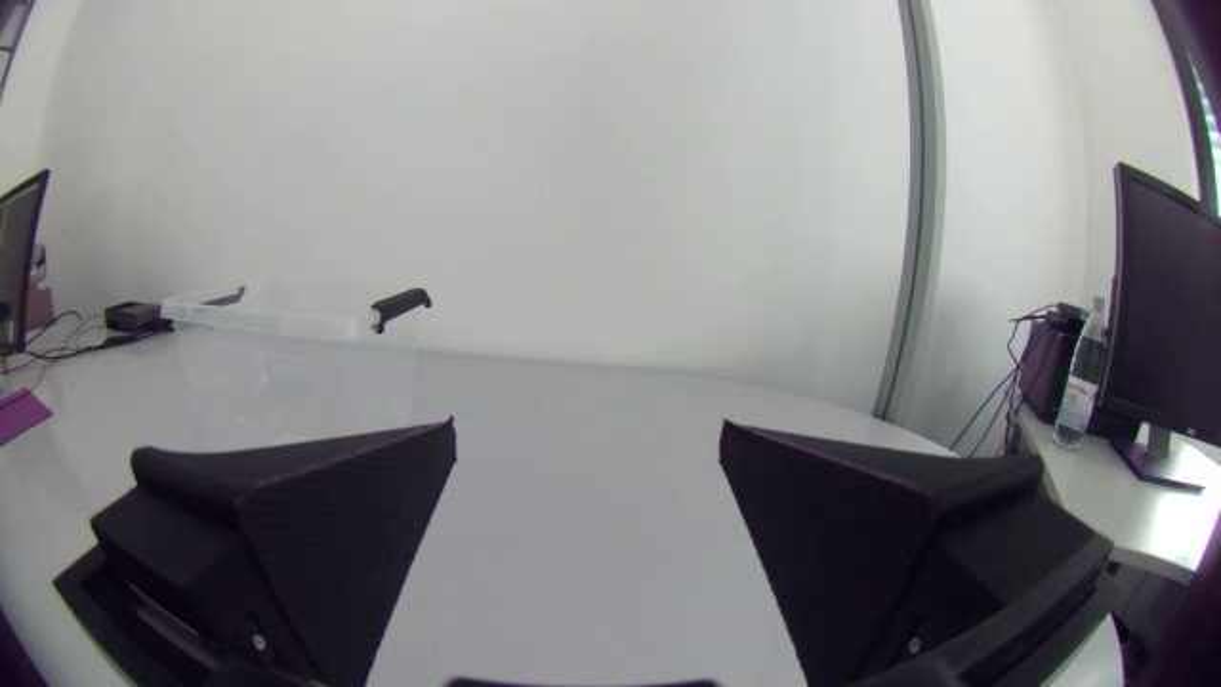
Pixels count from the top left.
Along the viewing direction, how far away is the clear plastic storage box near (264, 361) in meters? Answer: The z-distance from the camera to the clear plastic storage box near (264, 361) is 0.295 m.
